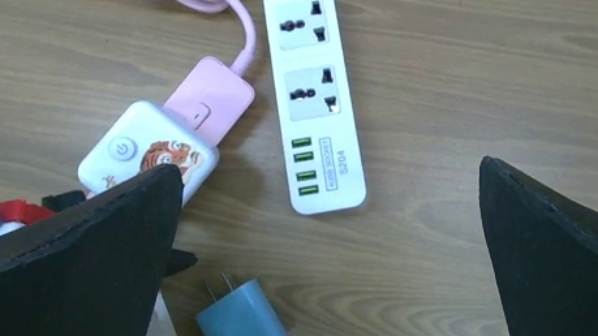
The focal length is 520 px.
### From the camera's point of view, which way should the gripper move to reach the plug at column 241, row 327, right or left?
left

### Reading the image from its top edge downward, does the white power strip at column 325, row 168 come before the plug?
yes

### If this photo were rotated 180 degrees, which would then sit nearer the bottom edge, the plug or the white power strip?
the white power strip

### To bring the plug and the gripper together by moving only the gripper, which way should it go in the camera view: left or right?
left

